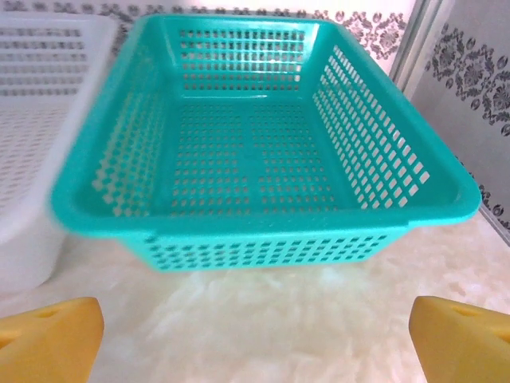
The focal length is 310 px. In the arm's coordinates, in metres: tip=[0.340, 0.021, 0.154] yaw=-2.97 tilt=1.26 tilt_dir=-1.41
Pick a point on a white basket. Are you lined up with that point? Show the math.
White basket: at (53, 55)
Spot straight below the gripper: below the picture
Offset right in the picture ~ -0.247 m
Offset up in the picture ~ 0.357 m
Picture right, in the arm's axes = (cos(yaw), sin(yaw)) = (cos(-2.97), sin(-2.97)) = (-0.985, -0.171)
Picture up, in the arm's axes = (-sin(yaw), cos(yaw)) = (0.171, -0.985)
Move = offset right * picture right + offset up * picture up = -0.247 * (-0.985, -0.171) + 0.357 * (0.171, -0.985) = (0.304, -0.309) m
Goal = tip + move = (0.340, 0.021) + (0.304, -0.309) = (0.644, -0.288) m
Distance to move = sqrt(0.304**2 + (-0.309)**2) = 0.433 m
Lined up (within 0.02 m)? 0.433 >= 0.02, so no
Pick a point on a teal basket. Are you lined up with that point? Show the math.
Teal basket: at (243, 141)
Spot straight below the gripper: below the picture
Offset right in the picture ~ -0.007 m
Offset up in the picture ~ 0.280 m
Picture right, in the arm's axes = (cos(yaw), sin(yaw)) = (cos(-2.97), sin(-2.97)) = (-0.985, -0.171)
Picture up, in the arm's axes = (-sin(yaw), cos(yaw)) = (0.171, -0.985)
Move = offset right * picture right + offset up * picture up = -0.007 * (-0.985, -0.171) + 0.280 * (0.171, -0.985) = (0.055, -0.275) m
Goal = tip + move = (0.340, 0.021) + (0.055, -0.275) = (0.395, -0.254) m
Distance to move = sqrt(0.055**2 + (-0.275)**2) = 0.280 m
Lined up (within 0.02 m)? 0.280 >= 0.02, so no
